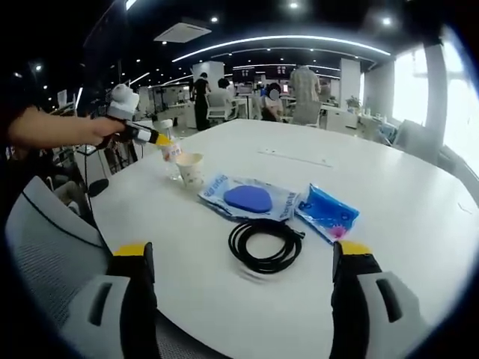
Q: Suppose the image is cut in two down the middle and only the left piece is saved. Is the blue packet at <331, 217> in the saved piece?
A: No.
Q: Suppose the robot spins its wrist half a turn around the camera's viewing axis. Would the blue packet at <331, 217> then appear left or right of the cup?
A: Left.
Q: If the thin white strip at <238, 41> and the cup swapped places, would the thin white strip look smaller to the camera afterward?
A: No.
